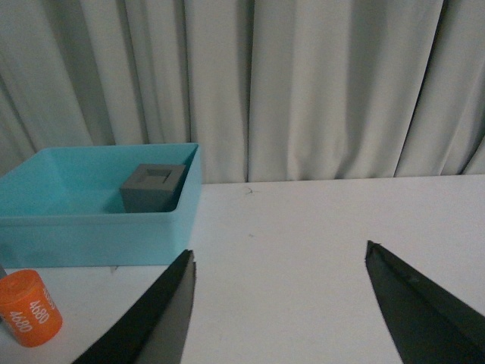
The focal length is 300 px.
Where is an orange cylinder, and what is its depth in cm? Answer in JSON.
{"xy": [28, 306], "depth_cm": 32.0}
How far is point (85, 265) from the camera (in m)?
0.454
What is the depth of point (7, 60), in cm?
50.1
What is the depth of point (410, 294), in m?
0.076
